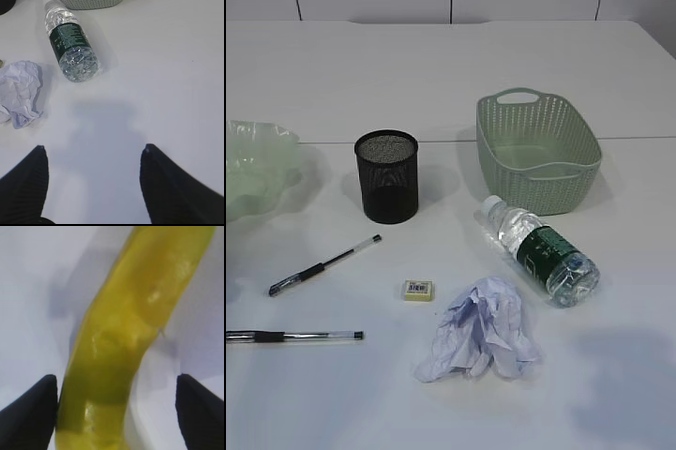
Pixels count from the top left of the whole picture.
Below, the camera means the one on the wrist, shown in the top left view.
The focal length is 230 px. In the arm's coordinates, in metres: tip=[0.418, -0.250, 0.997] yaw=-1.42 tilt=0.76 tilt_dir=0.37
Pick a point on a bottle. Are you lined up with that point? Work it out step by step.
Bottle: at (71, 44)
Going straight down, the gripper lands at: (121, 167)
Offset right in the image ≈ -0.064 m
Offset up in the image ≈ 0.179 m
Image right, in the arm's axes = (cos(yaw), sin(yaw)) = (cos(-1.42), sin(-1.42)) = (0.150, -0.989)
Image up, in the arm's axes = (-sin(yaw), cos(yaw)) = (0.989, 0.150)
Move = offset right * image right + offset up * image up = -0.064 * (0.150, -0.989) + 0.179 * (0.989, 0.150) = (0.167, 0.090) m
Goal = tip + move = (0.418, -0.250) + (0.167, 0.090) = (0.585, -0.160) m
Distance to move = sqrt(0.167^2 + 0.090^2) = 0.190 m
Lined up (within 0.02 m)? 0.190 >= 0.02, so no
